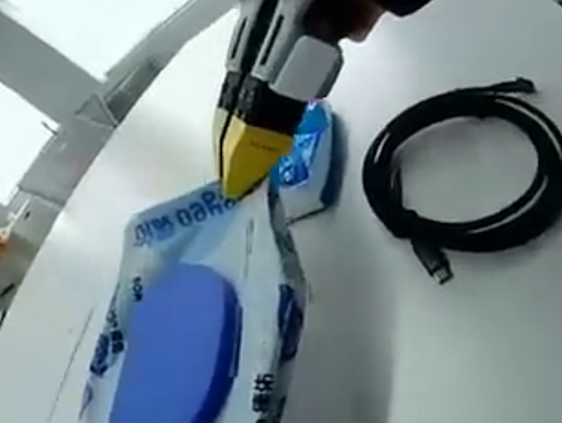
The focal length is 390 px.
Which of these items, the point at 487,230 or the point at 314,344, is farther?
the point at 314,344

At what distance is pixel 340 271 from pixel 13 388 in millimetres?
536

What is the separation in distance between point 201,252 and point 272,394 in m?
0.108

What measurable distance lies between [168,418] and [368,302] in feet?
0.378

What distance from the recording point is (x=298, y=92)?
0.174m

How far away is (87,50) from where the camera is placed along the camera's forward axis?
2.315m

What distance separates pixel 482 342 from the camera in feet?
0.477

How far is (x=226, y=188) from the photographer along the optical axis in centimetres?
20.9

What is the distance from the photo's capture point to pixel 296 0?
0.155 meters

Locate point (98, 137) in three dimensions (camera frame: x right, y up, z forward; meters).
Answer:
(-0.781, 0.372, 1.591)

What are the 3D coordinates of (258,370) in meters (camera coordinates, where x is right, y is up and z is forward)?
(-0.008, -0.055, 0.127)

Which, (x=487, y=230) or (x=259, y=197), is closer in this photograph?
(x=487, y=230)

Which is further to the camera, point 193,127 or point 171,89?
point 171,89

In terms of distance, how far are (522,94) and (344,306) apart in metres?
0.199

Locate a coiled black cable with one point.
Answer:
(467,186)

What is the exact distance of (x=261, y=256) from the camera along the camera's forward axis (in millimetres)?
172

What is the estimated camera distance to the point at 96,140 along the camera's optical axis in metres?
1.577

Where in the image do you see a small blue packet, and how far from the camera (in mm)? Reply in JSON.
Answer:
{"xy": [313, 157], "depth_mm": 275}

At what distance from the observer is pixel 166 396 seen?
0.141 metres
